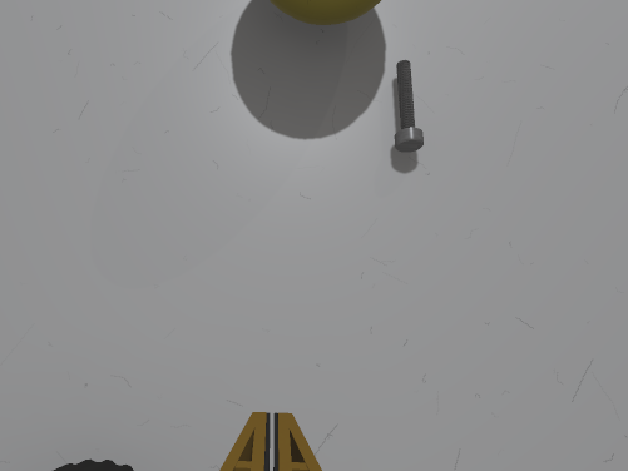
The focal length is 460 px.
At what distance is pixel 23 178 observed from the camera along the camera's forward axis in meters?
0.15

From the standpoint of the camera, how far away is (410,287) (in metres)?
0.15

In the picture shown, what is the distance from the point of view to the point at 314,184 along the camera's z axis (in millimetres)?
161

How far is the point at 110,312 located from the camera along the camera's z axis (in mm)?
138

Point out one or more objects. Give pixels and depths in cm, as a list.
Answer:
- bolt (408, 134): 16.1 cm

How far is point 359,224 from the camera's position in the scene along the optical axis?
0.16 meters

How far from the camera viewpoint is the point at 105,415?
129 millimetres

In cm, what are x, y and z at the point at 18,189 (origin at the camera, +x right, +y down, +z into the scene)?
(-9.9, -1.5, 14.6)

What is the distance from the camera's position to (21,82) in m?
0.16

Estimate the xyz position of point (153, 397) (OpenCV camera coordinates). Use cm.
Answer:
(-4.8, 4.9, 13.2)

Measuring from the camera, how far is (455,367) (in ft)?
0.48
